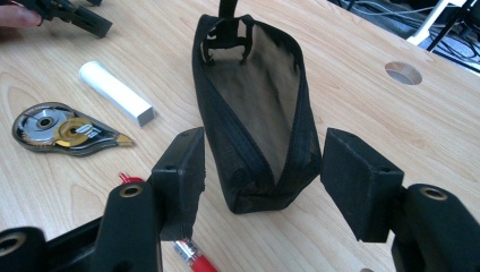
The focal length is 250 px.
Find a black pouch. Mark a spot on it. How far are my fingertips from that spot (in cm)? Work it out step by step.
Where the fingertips would meet: pixel (259, 150), depth: about 11.2 cm
Black pouch: pixel (247, 62), depth: about 31.0 cm
Forward = object depth - fingertip depth = 31.0 - 11.2 = 19.8 cm
Right of the fingertips: about 0.1 cm
Down from the fingertips: about -9.8 cm
Straight-line distance = sqrt(forward^2 + right^2 + down^2) = sqrt(19.8^2 + 0.1^2 + (-9.8)^2) = 22.1 cm
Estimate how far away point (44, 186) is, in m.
0.198
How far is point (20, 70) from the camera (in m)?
0.270
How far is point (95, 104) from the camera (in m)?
0.252
